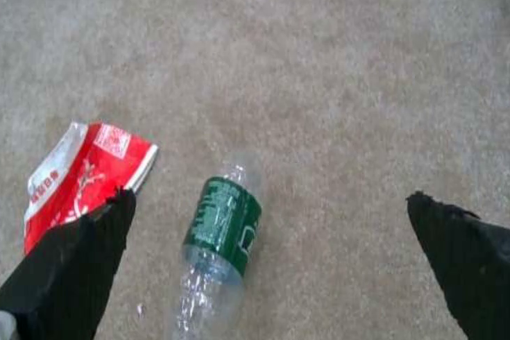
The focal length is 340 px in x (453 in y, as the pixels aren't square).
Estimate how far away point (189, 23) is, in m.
0.522
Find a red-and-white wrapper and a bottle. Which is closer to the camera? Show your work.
Red-and-white wrapper: at (96, 159), depth ≈ 38.7 cm
Bottle: at (221, 234), depth ≈ 28.6 cm
Depths: 28.6 < 38.7
Answer: bottle
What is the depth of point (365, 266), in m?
0.325
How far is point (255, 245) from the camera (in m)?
0.345
